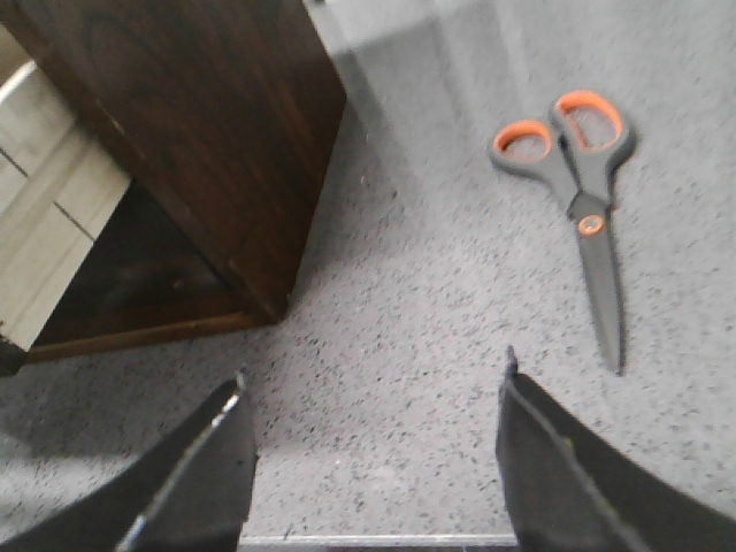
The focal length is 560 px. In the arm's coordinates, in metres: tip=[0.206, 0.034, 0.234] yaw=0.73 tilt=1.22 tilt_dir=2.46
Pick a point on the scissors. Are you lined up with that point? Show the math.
Scissors: pixel (576, 167)
Spot straight below the gripper: below the image
Gap right in the image: about 0.078 m
Gap up in the image: about 0.197 m
Image right, in the arm's axes = (cos(yaw), sin(yaw)) = (cos(0.73), sin(0.73)) = (0.745, 0.667)
Image up, in the arm's axes = (-sin(yaw), cos(yaw)) = (-0.667, 0.745)
Move = gap right * image right + gap up * image up = 0.078 * (0.745, 0.667) + 0.197 * (-0.667, 0.745) = (-0.073, 0.199) m
Goal = tip + move = (0.206, 0.034) + (-0.073, 0.199) = (0.133, 0.233) m
Length of the move = sqrt((-0.073)^2 + 0.199^2) = 0.212 m
Lined up (within 0.02 m)? 0.212 >= 0.02, so no
